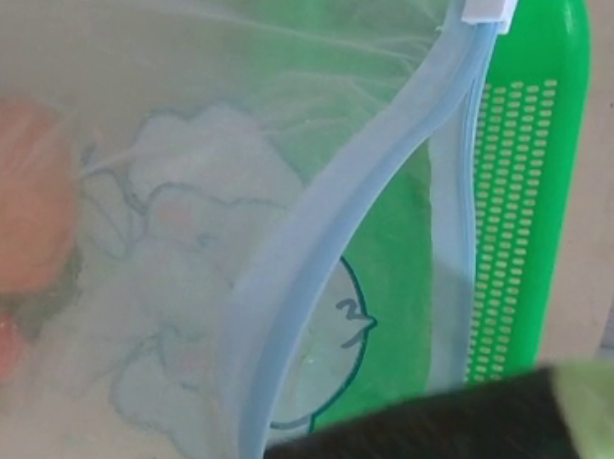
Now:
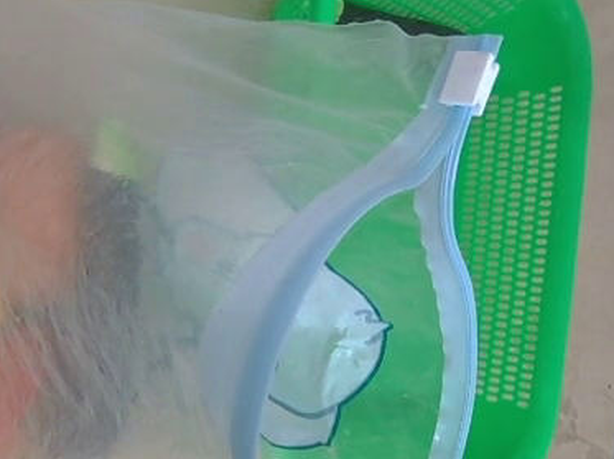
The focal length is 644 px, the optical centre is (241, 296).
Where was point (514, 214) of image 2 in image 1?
[496, 210]
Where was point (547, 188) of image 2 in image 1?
[534, 177]
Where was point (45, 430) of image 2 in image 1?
out of view
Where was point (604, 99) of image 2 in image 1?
[598, 89]
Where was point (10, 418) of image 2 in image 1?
out of view
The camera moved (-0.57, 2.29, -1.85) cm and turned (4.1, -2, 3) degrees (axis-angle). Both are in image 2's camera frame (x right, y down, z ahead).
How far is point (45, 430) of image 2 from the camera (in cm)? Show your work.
In image 1: out of view, so can't triangulate
Estimated depth ≈ 32.8 cm
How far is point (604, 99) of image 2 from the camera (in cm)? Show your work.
In image 1: (598, 89)
Lens distortion: small
Corrected for the turn = (598, 89) rotated by (-4.1, 2, -3) degrees = (610, 116)
Disparity in y = 116 − 99 = 17 px
Pixels from centre = 116 − 296 = -180 px
Depth = (focal length × move down − pixels from centre × move ahead) ÷ disparity = (644 × 2.29 − (-180) × (-1.85)) ÷ 17 = (1474.76 − 333) ÷ 17 = 1141.76 ÷ 17 = 67.2 cm
